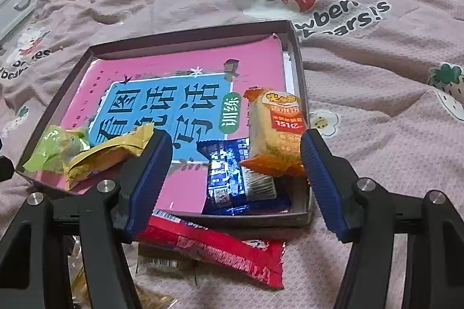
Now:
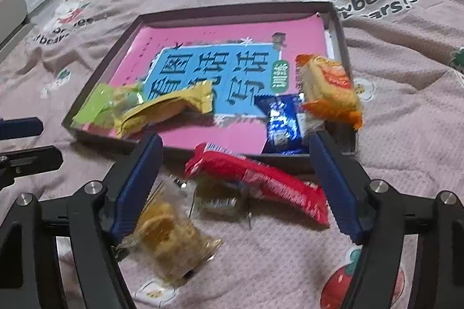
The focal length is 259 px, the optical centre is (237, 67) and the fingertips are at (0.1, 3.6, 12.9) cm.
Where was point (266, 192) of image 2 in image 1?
[205, 258]
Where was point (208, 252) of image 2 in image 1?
out of view
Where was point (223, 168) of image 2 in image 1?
[154, 234]
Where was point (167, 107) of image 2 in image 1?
[107, 156]
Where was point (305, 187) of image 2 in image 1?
[251, 249]
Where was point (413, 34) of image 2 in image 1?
[384, 51]
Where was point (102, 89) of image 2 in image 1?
[53, 131]
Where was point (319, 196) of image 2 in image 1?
[270, 256]
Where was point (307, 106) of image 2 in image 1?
[246, 164]
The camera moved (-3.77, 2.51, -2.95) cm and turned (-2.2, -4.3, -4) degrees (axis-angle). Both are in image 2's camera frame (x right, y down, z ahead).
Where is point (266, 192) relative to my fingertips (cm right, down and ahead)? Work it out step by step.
Same point in image 1: (205, 258)
Lens distortion: too large to triangulate
Estimated depth ≈ 16.2 cm
Right of the camera ≈ 2.0 cm
Down from the camera ≈ 8.6 cm
Offset = (right, down, depth) - fingertips = (2.0, 8.6, 16.2) - (0.1, 3.6, 12.9) = (1.9, 5.0, 3.3) cm
Between the fingers? no
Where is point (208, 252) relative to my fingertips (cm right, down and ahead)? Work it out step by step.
Same point in image 1: out of view, so can't triangulate
Estimated depth ≈ 15.5 cm
Right of the camera ≈ -2.1 cm
Down from the camera ≈ 13.8 cm
Offset = (right, down, depth) - fingertips = (-2.1, 13.8, 15.5) - (0.1, 3.6, 12.9) = (-2.2, 10.2, 2.6) cm
Between the fingers? no
